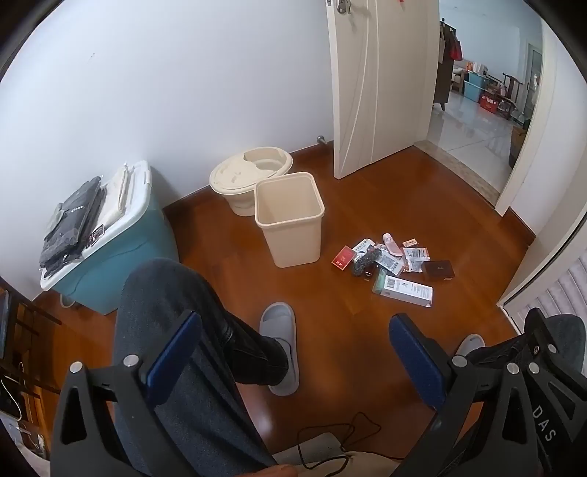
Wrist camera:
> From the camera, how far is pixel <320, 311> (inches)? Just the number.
30.3
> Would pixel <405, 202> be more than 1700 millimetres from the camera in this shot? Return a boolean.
False
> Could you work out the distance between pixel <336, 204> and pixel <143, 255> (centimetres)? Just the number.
87.7
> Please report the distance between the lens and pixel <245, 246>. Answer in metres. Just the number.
0.968
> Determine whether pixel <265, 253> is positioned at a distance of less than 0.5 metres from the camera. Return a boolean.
False
